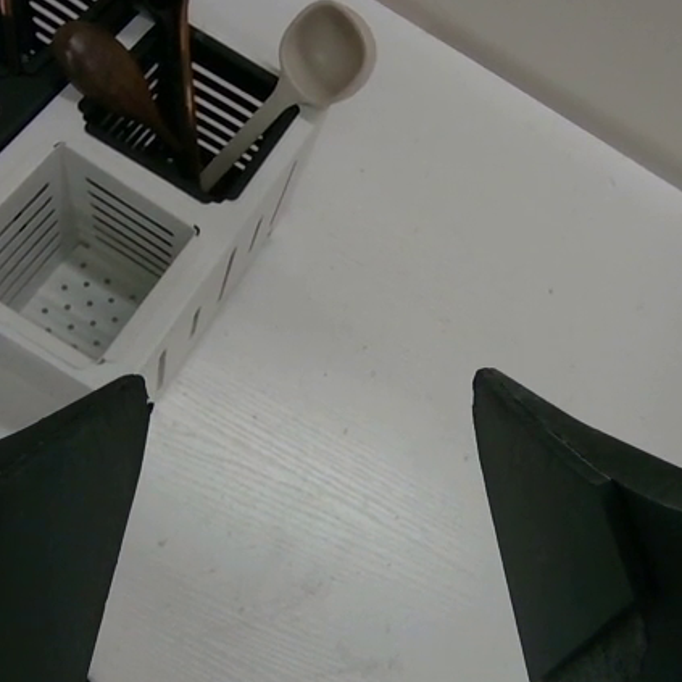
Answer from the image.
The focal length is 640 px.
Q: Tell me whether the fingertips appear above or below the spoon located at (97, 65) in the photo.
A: below
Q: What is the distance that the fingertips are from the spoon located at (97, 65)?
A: about 21.2 cm
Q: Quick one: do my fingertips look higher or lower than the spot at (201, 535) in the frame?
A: higher
